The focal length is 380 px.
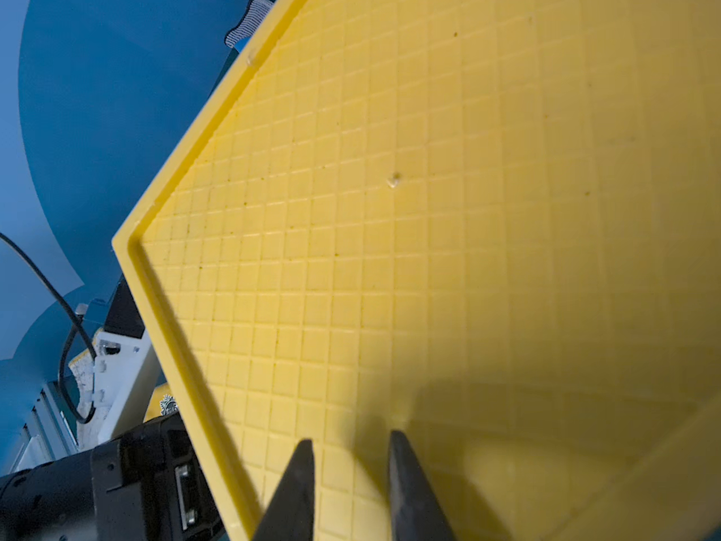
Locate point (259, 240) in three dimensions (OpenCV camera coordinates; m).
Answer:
(-0.039, -0.011, 0.141)

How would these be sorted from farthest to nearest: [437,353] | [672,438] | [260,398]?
[260,398]
[437,353]
[672,438]

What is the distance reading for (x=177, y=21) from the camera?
530mm

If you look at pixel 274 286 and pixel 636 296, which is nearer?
pixel 636 296

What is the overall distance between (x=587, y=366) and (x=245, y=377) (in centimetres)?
10.1

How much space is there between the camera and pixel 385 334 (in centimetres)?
11.0

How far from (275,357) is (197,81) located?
0.608m

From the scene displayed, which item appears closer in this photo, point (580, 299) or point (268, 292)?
point (580, 299)

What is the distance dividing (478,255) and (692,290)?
42 mm

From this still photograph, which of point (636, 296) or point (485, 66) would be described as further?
point (485, 66)

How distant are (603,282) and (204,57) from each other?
662 millimetres

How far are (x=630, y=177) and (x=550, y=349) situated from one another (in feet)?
0.130

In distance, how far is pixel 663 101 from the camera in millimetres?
86

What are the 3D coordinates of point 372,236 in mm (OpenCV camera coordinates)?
(3, -10, 118)

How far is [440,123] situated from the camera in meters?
0.114

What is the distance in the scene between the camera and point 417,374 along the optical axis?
0.104m

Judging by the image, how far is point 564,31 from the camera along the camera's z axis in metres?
0.098

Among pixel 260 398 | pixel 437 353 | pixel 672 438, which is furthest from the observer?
pixel 260 398

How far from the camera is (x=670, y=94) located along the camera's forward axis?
86mm

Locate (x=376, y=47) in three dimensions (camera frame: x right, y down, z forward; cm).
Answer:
(0.5, -7.2, 13.0)

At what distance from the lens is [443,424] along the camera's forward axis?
98 mm

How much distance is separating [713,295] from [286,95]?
139 mm

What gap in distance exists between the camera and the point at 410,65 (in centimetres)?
12.2
